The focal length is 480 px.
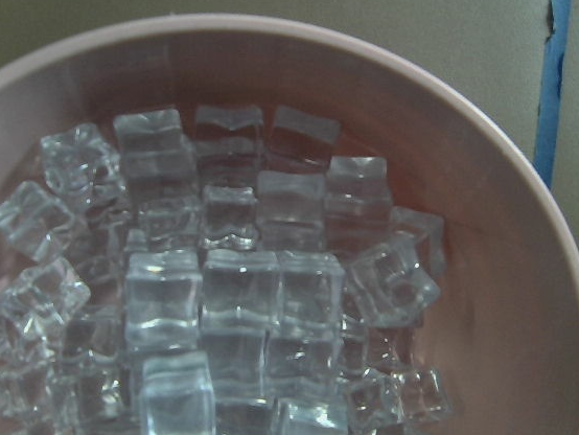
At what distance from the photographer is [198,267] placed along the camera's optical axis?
158 mm

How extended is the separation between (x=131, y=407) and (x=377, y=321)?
3.53 inches

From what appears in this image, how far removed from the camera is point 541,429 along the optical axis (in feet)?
0.489

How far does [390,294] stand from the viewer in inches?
6.67

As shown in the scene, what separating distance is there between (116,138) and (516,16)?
0.177 meters

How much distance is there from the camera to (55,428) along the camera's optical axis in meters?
0.167

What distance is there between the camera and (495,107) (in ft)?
0.712

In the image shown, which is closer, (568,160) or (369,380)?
(369,380)

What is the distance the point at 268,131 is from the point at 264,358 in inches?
3.01

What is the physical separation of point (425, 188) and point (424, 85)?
5.6 centimetres

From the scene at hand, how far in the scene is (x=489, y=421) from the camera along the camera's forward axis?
0.553ft

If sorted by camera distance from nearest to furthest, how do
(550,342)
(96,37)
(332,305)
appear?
(96,37) → (550,342) → (332,305)

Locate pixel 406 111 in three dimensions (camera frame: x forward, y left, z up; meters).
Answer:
(0.131, -0.032, 0.029)

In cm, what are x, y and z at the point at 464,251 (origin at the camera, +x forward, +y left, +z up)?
(17.0, -6.1, -1.2)

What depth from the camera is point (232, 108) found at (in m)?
0.160

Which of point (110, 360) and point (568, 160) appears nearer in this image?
point (110, 360)

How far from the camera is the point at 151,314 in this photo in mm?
155

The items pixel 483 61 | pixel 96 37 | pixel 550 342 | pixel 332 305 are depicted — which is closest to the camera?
pixel 96 37

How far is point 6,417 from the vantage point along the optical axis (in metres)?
0.167

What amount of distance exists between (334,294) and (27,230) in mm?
102

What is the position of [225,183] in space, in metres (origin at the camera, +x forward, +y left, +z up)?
(0.160, 0.021, 0.011)

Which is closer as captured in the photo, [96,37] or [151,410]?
[96,37]

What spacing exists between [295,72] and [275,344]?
0.290ft
